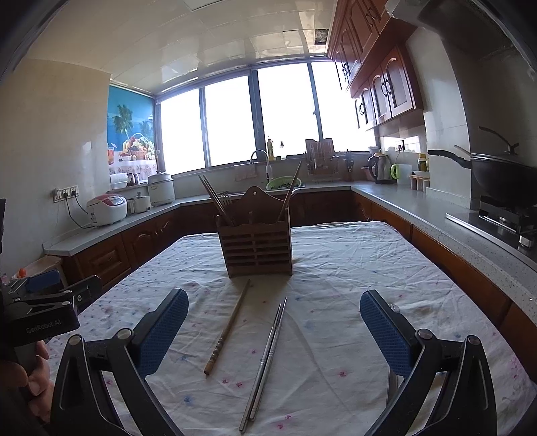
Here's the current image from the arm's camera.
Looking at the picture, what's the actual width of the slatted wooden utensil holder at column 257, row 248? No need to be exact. about 15 centimeters
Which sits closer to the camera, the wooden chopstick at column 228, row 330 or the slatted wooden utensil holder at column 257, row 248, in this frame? the wooden chopstick
